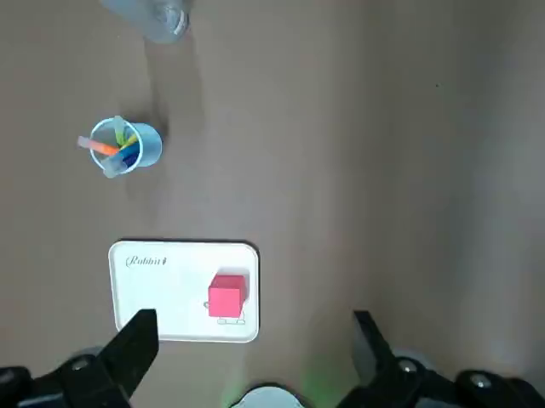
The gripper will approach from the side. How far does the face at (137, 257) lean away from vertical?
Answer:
90 degrees
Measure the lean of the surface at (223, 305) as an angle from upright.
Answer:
89 degrees
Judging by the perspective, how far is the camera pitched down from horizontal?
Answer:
79 degrees
